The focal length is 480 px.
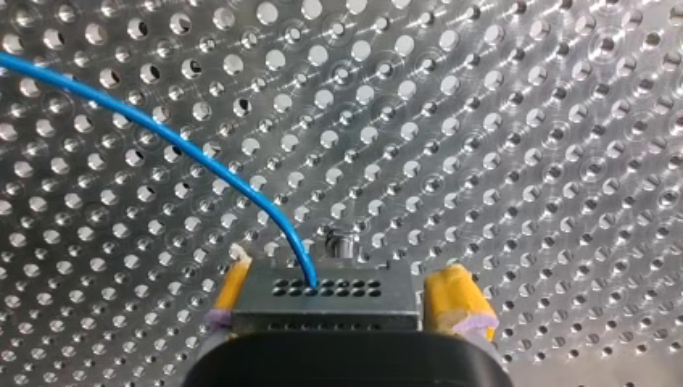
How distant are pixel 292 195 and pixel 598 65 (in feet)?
0.523

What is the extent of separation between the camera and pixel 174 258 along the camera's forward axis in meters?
0.274

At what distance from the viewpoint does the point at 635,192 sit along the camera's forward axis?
0.251m

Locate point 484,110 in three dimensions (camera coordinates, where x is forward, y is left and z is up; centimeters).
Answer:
(23.4, -6.8, 4.7)

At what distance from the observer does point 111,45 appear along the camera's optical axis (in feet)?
0.740

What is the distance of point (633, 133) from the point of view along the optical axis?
0.237 m

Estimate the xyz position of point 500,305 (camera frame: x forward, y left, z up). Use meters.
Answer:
(0.282, -0.091, -0.057)

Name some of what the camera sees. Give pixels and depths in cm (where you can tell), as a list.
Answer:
- connector [326, 292]: 11.8 cm
- cable [200, 158]

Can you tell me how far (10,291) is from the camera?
28.6cm

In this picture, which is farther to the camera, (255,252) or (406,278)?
(255,252)

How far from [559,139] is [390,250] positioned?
0.103 meters

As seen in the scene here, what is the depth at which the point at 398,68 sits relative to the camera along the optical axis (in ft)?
0.744

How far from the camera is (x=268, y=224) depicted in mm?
264

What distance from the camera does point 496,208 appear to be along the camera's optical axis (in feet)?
0.841

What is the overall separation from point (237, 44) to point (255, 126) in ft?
0.128

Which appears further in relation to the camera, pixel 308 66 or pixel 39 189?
pixel 39 189

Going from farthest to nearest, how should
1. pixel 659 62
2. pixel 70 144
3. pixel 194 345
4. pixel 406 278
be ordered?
pixel 194 345, pixel 70 144, pixel 659 62, pixel 406 278

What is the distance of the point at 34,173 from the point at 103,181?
3.6 cm
